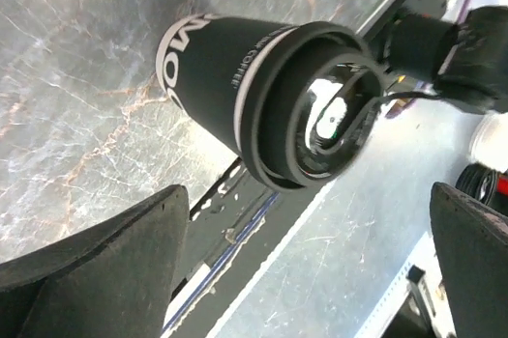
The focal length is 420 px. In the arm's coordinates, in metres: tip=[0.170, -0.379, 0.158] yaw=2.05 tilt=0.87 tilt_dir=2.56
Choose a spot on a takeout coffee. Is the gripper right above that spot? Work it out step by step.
Takeout coffee: at (216, 70)
Spot straight below the gripper: (117, 85)
Offset right in the image ≈ 0.022 m
Offset up in the image ≈ 0.020 m
Image right, in the arm's axes = (cos(yaw), sin(yaw)) = (cos(2.05), sin(2.05)) = (-0.461, 0.887)
Image up, in the arm's axes = (-sin(yaw), cos(yaw)) = (-0.887, -0.461)
Move = offset right × image right + offset up × image up = 0.022 × (-0.461, 0.887) + 0.020 × (-0.887, -0.461) = (-0.028, 0.010) m
New position = tip + move = (0.170, -0.379) + (-0.028, 0.010) = (0.142, -0.369) m
Length of the move = √((-0.028)² + 0.010²) = 0.030 m
Lined up (within 0.02 m)? 0.030 ≥ 0.02, so no
